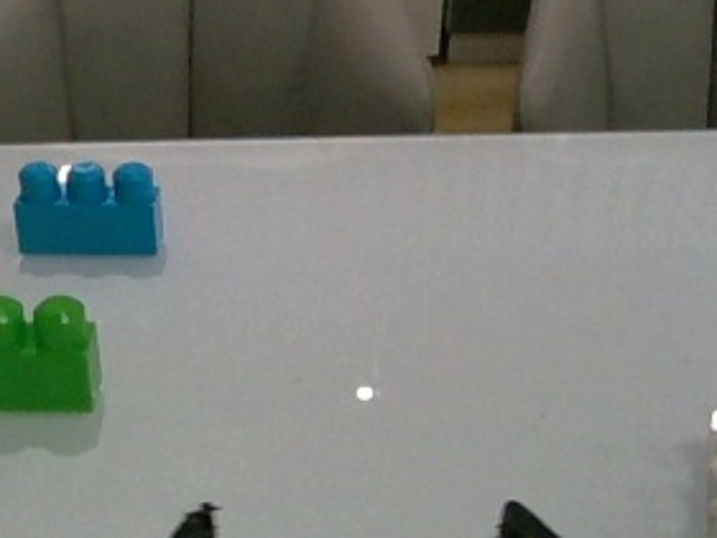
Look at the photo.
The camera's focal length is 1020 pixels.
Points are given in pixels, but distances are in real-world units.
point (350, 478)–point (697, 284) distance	31 cm.
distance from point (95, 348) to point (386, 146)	42 cm.
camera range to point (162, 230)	70 cm.
